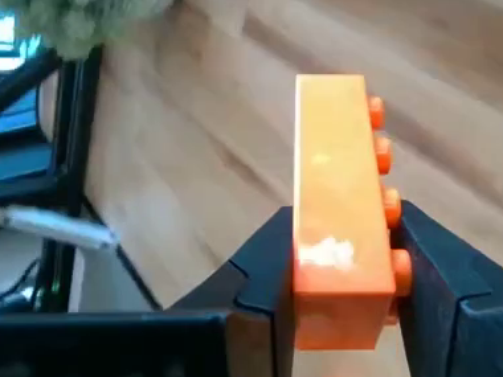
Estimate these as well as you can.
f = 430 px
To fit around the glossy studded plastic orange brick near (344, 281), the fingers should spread 19 mm.
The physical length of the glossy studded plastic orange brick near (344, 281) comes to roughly 68 mm.
